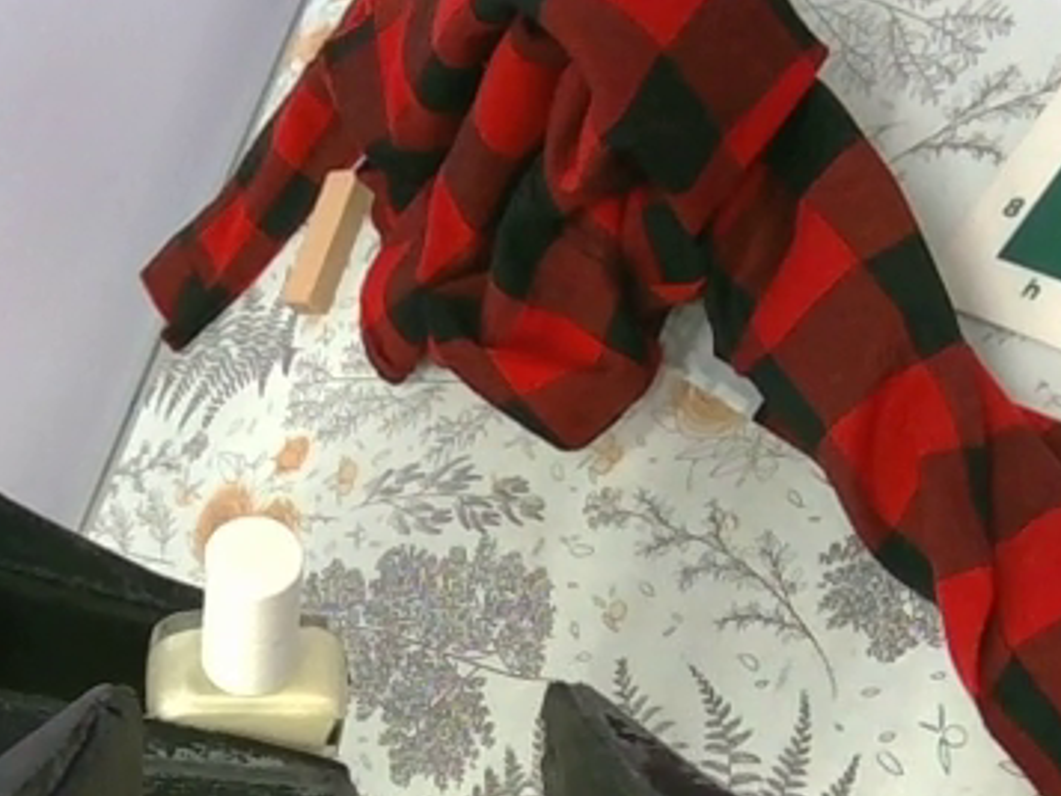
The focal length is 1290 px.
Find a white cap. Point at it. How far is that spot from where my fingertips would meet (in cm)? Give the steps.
Where the fingertips would meet: pixel (338, 716), depth ≈ 14.9 cm
White cap: pixel (251, 556), depth ≈ 20.0 cm
Ahead = object depth - fingertip depth = 20.0 - 14.9 = 5.1 cm
Right of the fingertips ≈ -1.4 cm
Down from the fingertips ≈ -1.8 cm
Total distance = √(ahead² + right² + down²) = √(5.1² + (-1.4)² + (-1.8)²) = 5.6 cm
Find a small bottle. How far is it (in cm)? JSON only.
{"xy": [251, 663], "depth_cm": 21.2}
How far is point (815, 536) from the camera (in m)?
0.436
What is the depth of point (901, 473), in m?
0.380
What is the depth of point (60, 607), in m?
0.231
